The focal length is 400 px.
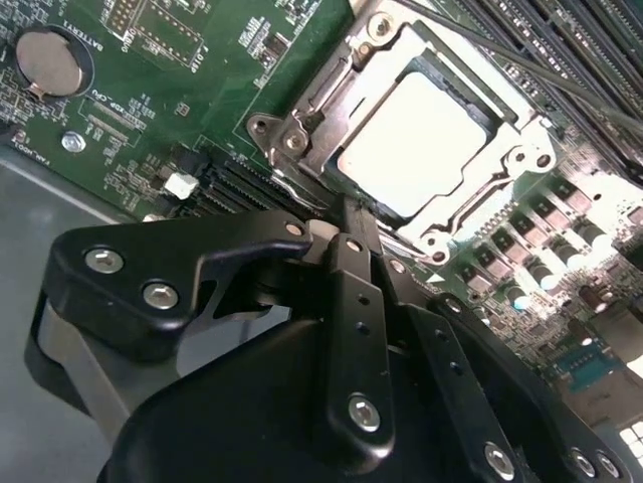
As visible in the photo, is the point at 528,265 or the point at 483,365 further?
the point at 528,265

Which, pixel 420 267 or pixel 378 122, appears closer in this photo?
pixel 378 122

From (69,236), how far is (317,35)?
10.1cm

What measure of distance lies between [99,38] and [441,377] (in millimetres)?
146

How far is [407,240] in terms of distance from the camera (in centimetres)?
16.9

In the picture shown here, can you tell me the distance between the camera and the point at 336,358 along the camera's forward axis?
0.234 ft

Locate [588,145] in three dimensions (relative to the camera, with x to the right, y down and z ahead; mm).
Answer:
(105, -37, 154)

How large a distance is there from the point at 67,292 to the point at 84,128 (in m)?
0.105

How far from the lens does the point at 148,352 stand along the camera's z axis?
6.8 cm

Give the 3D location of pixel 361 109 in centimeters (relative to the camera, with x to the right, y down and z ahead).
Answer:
(1.4, -4.6, 13.9)

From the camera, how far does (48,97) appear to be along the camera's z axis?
13.4 centimetres

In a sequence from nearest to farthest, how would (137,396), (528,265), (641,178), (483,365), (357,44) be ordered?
1. (137,396)
2. (483,365)
3. (357,44)
4. (641,178)
5. (528,265)

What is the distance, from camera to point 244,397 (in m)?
0.064

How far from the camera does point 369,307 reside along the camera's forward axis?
9.1cm

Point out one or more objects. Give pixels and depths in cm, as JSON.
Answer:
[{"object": "coin battery", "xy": [45, 62], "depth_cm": 12.9}, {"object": "cpu", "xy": [422, 141], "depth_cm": 14.4}]

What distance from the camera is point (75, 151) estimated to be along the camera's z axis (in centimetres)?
15.0

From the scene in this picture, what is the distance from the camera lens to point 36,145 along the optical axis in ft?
0.492

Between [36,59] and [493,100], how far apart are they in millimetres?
156
